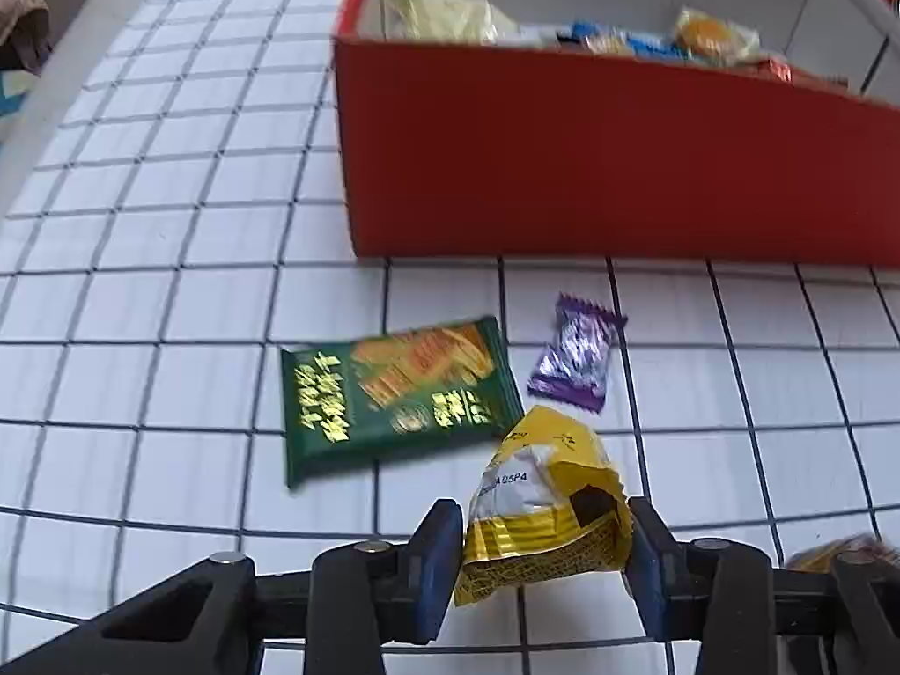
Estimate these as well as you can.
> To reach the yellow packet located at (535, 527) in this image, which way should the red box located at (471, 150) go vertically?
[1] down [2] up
1
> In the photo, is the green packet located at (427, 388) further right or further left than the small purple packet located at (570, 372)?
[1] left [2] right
1
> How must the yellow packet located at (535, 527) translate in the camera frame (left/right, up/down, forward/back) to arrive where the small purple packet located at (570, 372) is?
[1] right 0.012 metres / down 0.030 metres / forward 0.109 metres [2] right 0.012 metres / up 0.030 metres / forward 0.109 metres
2
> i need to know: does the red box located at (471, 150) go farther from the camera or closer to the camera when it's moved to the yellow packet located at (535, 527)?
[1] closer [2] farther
1
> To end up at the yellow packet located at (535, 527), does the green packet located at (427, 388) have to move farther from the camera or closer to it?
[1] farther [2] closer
2
